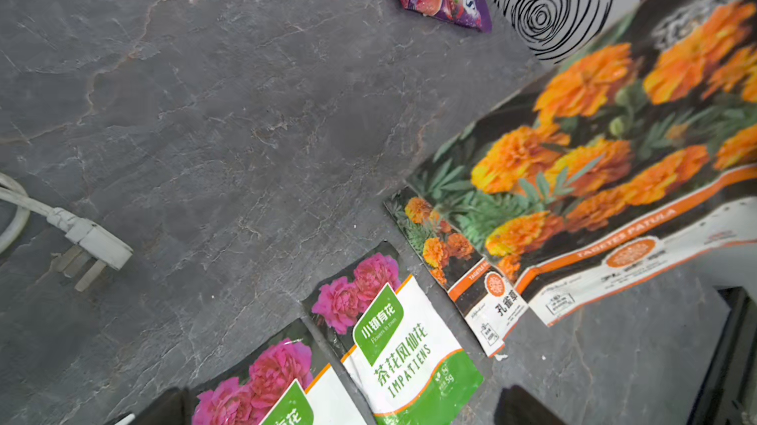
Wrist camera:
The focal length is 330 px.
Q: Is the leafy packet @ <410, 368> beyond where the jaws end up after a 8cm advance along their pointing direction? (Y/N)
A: Y.
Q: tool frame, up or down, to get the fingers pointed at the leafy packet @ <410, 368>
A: Down.
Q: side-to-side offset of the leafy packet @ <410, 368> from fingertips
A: Right: 5.8cm.
